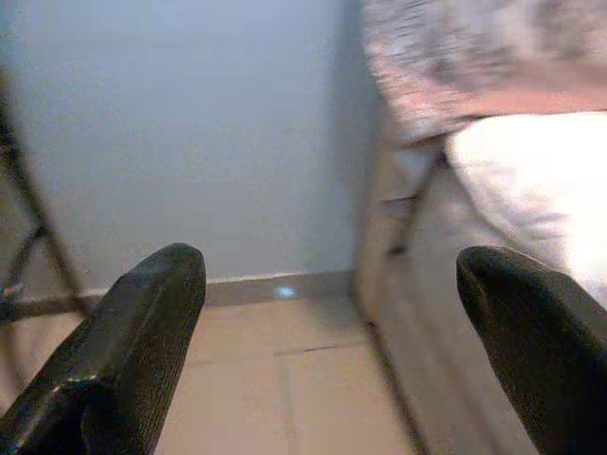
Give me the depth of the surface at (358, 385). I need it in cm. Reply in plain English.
Close to 87.9 centimeters.
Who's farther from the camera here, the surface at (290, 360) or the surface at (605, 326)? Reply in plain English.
That's the surface at (290, 360).
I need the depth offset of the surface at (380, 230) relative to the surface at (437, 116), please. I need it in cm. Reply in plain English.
23.7 centimeters more distance.
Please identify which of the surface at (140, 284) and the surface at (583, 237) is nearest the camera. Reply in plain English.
The surface at (140, 284) sits closer.
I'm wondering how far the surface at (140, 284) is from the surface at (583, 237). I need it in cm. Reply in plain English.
~45.4 centimeters
